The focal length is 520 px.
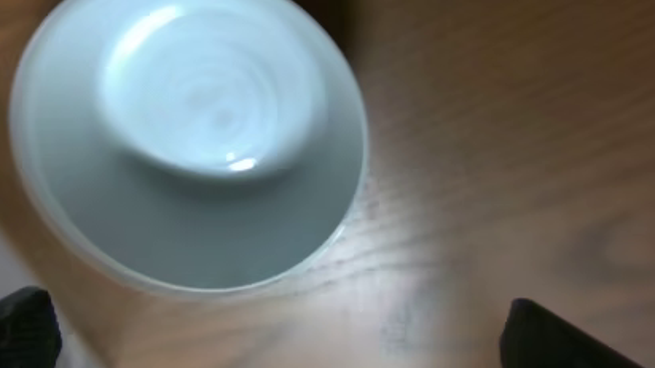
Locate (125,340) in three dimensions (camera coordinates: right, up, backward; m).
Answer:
(-0.105, -0.081, -0.263)

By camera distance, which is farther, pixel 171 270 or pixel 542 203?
pixel 542 203

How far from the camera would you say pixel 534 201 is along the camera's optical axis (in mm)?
231

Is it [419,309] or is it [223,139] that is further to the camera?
[419,309]

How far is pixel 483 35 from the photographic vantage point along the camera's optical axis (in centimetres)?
19.9

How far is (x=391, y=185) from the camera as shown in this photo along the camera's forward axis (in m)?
0.23

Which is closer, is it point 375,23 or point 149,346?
point 375,23

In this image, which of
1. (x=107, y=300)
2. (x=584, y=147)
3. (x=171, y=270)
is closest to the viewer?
(x=171, y=270)

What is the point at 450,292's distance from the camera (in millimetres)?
252

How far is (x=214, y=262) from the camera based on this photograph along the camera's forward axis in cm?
20.2

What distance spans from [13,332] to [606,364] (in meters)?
0.09

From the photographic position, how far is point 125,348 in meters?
0.27

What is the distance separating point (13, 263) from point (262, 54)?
0.16 metres

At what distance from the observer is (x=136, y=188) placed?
0.20 m

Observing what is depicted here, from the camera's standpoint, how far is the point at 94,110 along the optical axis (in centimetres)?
19.2

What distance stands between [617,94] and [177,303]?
21.3cm

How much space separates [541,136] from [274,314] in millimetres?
145

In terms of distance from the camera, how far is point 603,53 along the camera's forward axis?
0.20 metres

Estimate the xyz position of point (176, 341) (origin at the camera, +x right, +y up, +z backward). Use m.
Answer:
(-0.078, -0.081, -0.263)

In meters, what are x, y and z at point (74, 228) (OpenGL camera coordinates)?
(-0.091, -0.016, -0.179)

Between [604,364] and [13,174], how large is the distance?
23.2cm

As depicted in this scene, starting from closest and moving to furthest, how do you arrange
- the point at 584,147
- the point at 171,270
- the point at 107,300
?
the point at 171,270 < the point at 584,147 < the point at 107,300

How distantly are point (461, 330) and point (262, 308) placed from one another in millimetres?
97
